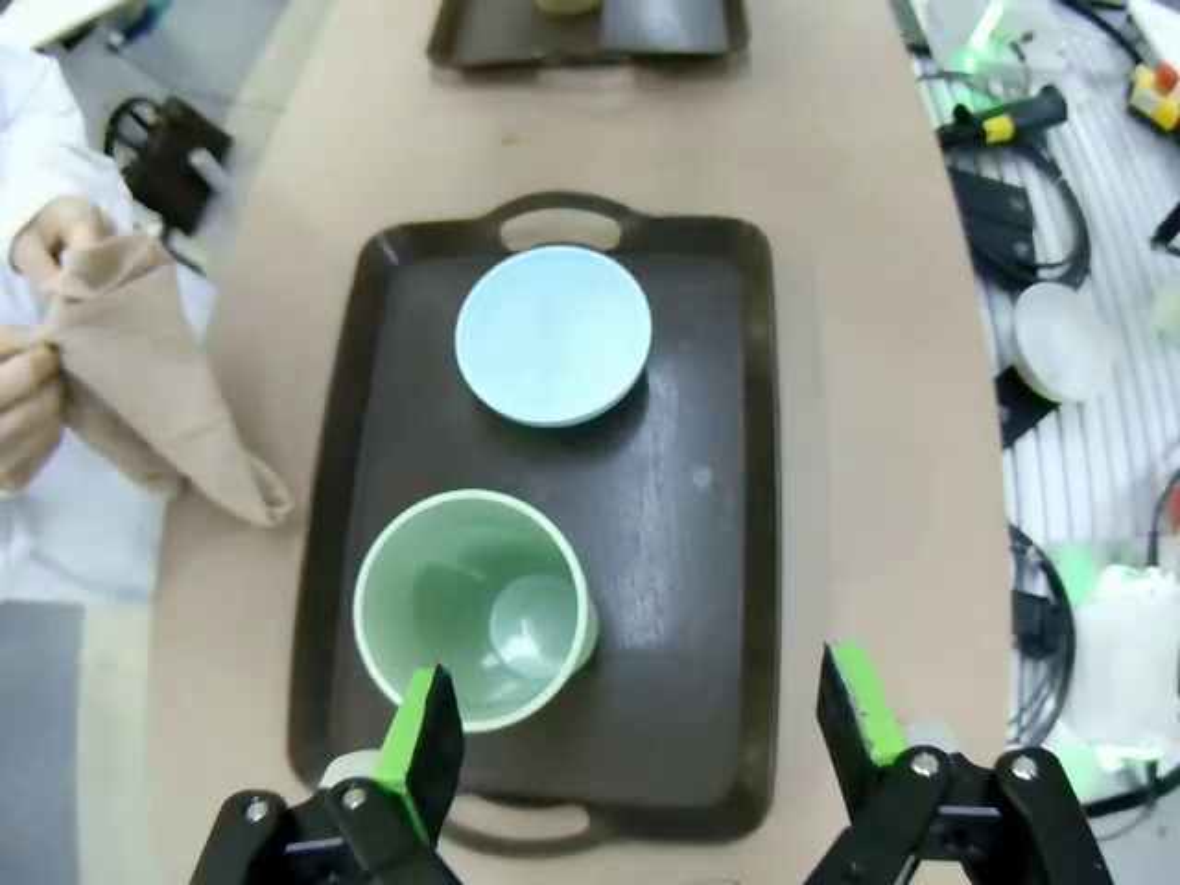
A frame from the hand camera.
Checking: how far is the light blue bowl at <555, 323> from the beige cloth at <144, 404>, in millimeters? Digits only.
246
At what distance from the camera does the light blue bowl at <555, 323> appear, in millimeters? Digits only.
386
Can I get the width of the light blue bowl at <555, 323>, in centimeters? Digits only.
11.3
